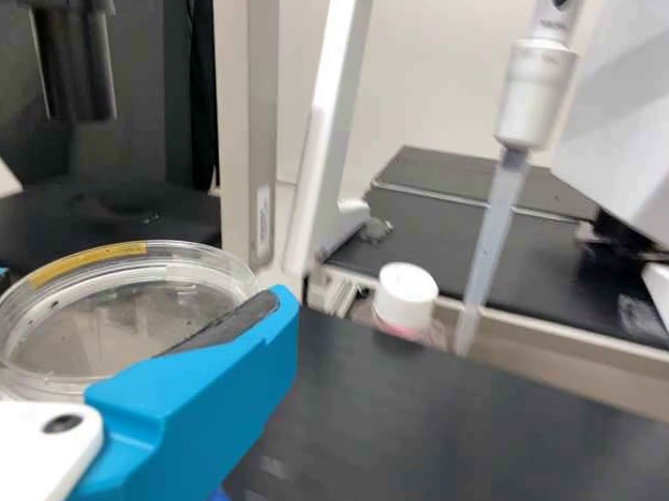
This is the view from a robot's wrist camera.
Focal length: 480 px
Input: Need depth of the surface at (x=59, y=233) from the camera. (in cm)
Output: Approximately 36.2 cm.
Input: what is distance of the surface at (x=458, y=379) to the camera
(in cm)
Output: 28.3 cm.
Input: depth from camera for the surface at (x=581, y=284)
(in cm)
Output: Approximately 42.1 cm.
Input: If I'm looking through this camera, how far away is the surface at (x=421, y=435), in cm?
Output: Approximately 24.2 cm.
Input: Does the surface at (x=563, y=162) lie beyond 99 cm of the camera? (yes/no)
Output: No
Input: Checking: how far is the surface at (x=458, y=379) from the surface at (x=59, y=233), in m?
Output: Just about 0.301 m.
